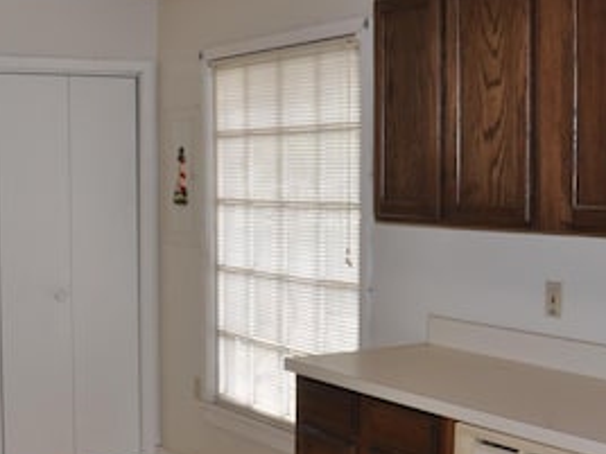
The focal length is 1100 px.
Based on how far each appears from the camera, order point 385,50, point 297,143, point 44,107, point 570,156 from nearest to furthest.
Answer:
point 570,156, point 385,50, point 297,143, point 44,107

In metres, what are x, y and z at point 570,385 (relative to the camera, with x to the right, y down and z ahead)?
(0.77, 0.46, 3.28)

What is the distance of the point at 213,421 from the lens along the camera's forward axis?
5253mm

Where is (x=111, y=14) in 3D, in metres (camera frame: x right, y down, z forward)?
(-0.99, -1.10, 5.64)

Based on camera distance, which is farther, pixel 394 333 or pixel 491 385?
pixel 394 333

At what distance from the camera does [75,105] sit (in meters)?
5.56

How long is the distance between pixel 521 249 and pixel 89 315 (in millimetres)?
2736

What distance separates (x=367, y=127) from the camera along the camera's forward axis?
4.16m

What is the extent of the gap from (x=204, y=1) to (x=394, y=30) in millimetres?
1861

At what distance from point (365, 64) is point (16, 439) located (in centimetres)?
270

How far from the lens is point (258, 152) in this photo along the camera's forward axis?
487 centimetres

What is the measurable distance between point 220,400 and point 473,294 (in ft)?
5.95

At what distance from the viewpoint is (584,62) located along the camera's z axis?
301 centimetres

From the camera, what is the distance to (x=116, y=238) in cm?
571

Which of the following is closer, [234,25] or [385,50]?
[385,50]

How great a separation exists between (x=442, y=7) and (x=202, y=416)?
8.76 feet

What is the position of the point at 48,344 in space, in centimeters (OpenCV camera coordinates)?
(-130, 60, 553)

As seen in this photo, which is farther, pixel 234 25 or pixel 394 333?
pixel 234 25

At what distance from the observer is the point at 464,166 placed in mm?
3397

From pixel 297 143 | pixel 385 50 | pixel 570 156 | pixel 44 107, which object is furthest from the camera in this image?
pixel 44 107

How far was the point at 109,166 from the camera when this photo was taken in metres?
5.68

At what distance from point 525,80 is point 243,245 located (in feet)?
6.94

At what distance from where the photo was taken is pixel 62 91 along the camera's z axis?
552cm
